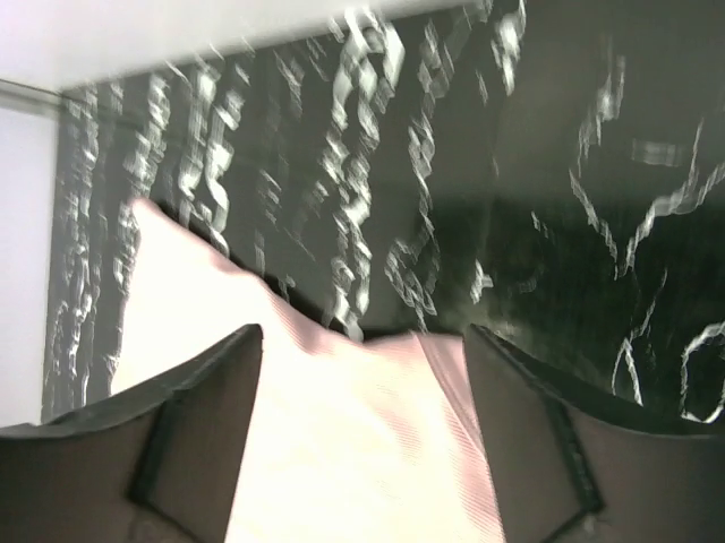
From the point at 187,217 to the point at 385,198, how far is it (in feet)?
0.66

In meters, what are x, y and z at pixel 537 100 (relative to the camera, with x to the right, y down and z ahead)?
(0.071, -0.073, 0.183)

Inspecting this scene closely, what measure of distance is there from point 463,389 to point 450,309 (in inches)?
1.50

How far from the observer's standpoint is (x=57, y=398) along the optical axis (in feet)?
1.84

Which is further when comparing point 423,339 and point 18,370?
point 18,370

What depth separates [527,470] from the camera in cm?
9.5

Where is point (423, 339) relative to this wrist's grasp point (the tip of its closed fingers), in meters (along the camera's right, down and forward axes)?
(0.028, 0.010, 0.057)

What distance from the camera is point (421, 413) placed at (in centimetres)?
21.5

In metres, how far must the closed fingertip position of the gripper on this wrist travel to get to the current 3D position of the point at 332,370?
0.11

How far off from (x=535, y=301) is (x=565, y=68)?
0.10 m

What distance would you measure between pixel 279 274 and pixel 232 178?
86 millimetres

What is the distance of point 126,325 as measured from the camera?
1.412 feet

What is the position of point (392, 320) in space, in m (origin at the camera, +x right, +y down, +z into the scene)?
(0.013, 0.023, 0.231)

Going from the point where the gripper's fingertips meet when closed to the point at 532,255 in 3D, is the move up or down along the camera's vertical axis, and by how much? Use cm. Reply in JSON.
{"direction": "up", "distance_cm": 2.8}

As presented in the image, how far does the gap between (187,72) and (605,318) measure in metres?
0.35

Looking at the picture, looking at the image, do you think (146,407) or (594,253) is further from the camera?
(594,253)

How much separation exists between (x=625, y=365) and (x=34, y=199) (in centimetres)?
69.6

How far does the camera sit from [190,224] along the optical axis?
1.165 ft

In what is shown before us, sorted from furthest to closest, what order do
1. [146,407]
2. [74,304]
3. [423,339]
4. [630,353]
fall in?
[74,304] > [423,339] > [630,353] > [146,407]

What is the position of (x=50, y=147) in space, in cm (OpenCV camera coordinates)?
(-42.3, -17.2, 58.6)

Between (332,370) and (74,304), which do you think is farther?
(74,304)

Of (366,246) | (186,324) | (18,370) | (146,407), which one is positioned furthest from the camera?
(18,370)

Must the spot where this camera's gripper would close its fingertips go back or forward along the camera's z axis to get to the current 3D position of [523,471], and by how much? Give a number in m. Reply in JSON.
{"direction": "back", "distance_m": 0.053}

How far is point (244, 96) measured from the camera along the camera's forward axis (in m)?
0.31

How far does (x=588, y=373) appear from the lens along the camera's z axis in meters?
0.17

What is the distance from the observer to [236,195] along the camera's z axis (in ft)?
1.03

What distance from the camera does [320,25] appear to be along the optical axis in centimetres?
26.2
